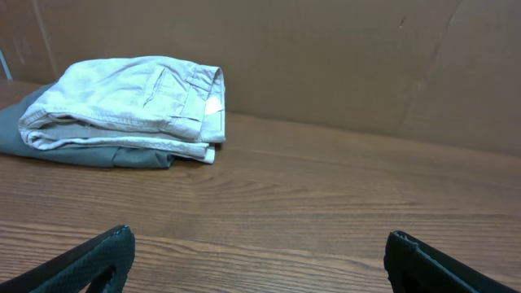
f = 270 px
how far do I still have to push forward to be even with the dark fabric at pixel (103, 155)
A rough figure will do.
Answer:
Along where the gripper points, the separation between its tips and the dark fabric at pixel (103, 155) is 10 inches.
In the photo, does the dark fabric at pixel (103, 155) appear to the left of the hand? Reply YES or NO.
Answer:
YES.
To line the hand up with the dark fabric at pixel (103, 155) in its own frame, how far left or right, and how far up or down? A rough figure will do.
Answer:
The in-plane displacement from the gripper axis to the dark fabric at pixel (103, 155) amounts to 9 inches left and 4 inches down.
